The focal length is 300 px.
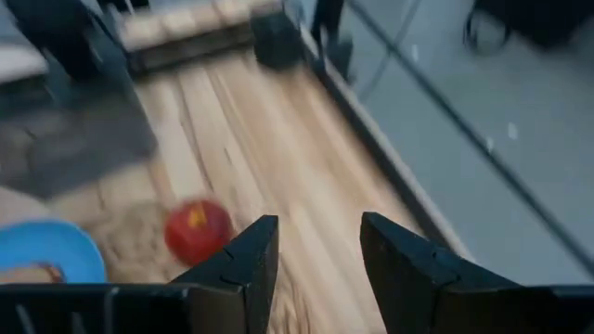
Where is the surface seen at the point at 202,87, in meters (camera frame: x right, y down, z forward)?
(-0.164, -0.145, 0.537)

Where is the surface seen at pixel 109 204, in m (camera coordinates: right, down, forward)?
(-0.258, 0.049, 0.420)

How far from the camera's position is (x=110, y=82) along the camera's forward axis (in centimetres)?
48.2

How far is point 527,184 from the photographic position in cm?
143.2

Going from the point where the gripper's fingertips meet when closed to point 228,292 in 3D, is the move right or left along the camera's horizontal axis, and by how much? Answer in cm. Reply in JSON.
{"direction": "left", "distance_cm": 2.1}

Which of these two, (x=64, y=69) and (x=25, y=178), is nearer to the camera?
(x=25, y=178)

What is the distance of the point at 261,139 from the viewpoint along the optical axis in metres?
0.489

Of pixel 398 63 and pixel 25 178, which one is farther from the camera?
pixel 398 63

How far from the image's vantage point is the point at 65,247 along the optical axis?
1.193 feet

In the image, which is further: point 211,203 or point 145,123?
point 145,123

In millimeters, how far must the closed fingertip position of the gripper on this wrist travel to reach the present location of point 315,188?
344

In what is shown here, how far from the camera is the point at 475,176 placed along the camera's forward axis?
4.709 feet

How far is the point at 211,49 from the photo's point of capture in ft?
1.869

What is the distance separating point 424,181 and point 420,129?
30.9 centimetres

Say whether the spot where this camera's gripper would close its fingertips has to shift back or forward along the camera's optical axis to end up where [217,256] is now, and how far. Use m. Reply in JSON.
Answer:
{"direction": "back", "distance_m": 0.039}

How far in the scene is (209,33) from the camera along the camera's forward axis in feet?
1.931

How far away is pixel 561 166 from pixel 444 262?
6.315 ft

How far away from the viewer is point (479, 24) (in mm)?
1996

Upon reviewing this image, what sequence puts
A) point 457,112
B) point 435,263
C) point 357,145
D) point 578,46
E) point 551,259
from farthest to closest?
point 578,46, point 457,112, point 551,259, point 357,145, point 435,263

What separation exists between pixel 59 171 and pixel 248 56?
365mm

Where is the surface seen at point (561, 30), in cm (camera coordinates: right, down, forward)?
(156.8, -82.0, 176.9)

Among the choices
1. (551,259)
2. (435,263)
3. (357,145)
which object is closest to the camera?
(435,263)

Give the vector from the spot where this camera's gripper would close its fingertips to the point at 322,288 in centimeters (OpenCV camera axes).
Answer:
(2.5, 13.3, 27.6)

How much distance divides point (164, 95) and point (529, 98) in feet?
6.507

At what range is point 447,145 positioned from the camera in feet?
4.972

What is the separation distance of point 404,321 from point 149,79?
0.581 meters

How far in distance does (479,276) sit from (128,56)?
633 millimetres
